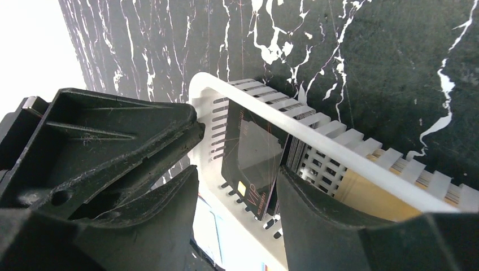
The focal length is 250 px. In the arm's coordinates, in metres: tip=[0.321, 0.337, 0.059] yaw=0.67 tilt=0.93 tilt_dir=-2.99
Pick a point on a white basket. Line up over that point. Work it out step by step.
White basket: pixel (338, 151)
Spot straight below the gripper: (261, 156)
Gap right in the image ≈ 0.060 m
Gap up in the image ≈ 0.039 m
Image right, in the arm's axes = (cos(yaw), sin(yaw)) = (cos(0.67), sin(0.67)) = (0.784, 0.621)
Image up, in the arm's axes = (-sin(yaw), cos(yaw)) = (-0.621, 0.784)
Move = gap right × image right + gap up × image up = 0.060 × (0.784, 0.621) + 0.039 × (-0.621, 0.784) = (0.023, 0.068) m
Target = tip + move = (0.321, 0.337) + (0.023, 0.068) = (0.344, 0.405) m
Length of the move = √(0.023² + 0.068²) = 0.072 m
Lined up before moving (within 0.02 m)? 0.072 ≥ 0.02, so no
